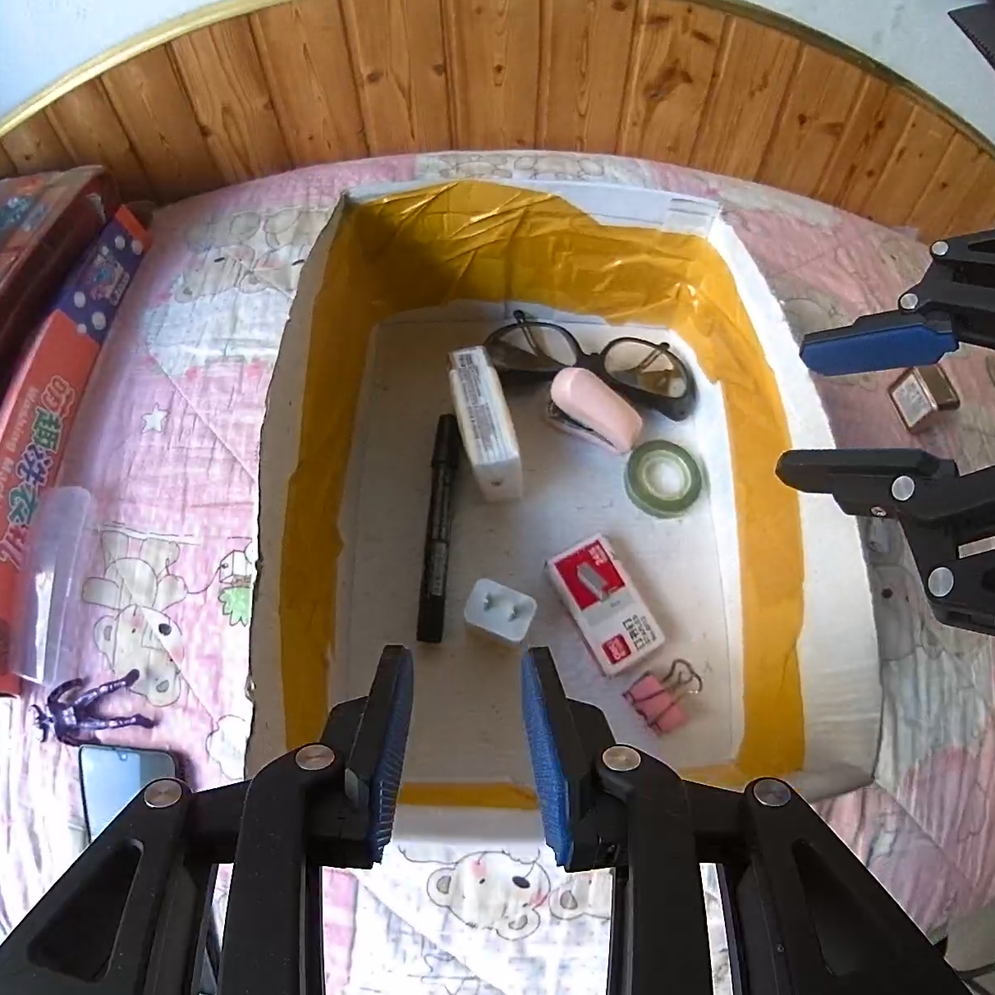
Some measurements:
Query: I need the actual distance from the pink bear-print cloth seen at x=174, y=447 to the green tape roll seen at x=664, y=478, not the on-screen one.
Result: 332 mm
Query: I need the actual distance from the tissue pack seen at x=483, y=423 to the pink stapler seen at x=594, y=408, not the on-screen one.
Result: 69 mm
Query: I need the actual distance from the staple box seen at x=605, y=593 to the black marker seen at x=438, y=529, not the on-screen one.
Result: 97 mm
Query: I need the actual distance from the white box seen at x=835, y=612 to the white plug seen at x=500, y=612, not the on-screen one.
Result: 151 mm
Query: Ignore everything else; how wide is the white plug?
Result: 32 mm
